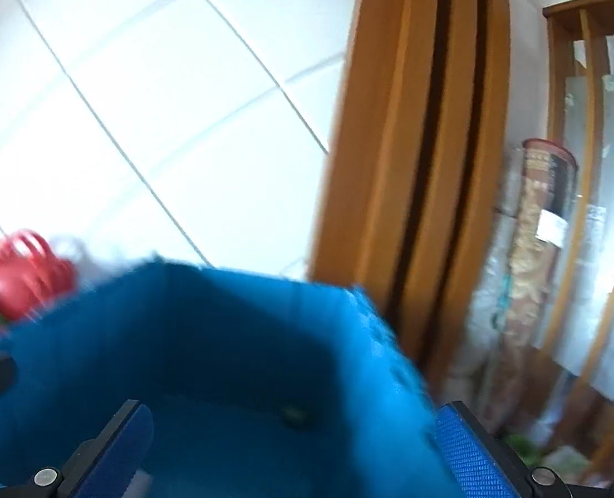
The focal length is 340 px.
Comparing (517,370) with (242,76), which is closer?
(242,76)

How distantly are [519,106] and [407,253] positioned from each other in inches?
30.52

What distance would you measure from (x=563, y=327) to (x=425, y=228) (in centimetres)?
72.9

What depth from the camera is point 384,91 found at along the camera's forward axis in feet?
2.555

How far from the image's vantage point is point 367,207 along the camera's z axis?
82.2 centimetres

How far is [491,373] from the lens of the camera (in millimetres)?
935

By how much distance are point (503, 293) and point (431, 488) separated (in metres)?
0.907

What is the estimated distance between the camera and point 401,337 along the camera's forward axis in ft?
2.884

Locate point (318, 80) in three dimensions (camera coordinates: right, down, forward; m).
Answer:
(0.034, -0.454, 0.843)

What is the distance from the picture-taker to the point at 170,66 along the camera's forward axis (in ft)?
2.446

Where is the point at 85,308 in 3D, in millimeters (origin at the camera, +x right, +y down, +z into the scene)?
(-268, 62, 349)

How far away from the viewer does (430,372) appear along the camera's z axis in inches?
36.49

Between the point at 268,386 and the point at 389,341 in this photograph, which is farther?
the point at 268,386

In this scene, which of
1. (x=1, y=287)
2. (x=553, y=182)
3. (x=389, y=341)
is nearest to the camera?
(x=389, y=341)

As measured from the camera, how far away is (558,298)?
3.184 feet

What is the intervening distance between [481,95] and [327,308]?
2.471 ft

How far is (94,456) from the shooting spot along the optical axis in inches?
2.44

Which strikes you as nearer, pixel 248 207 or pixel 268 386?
pixel 268 386

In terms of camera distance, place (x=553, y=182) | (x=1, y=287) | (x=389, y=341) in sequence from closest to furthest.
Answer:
(x=389, y=341) → (x=1, y=287) → (x=553, y=182)

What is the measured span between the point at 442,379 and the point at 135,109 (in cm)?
115.4

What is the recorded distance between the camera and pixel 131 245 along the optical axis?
80.1 centimetres

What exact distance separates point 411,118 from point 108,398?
83.5 centimetres

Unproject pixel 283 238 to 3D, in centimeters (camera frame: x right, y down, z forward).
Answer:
(-6.1, -2.7, 89.6)
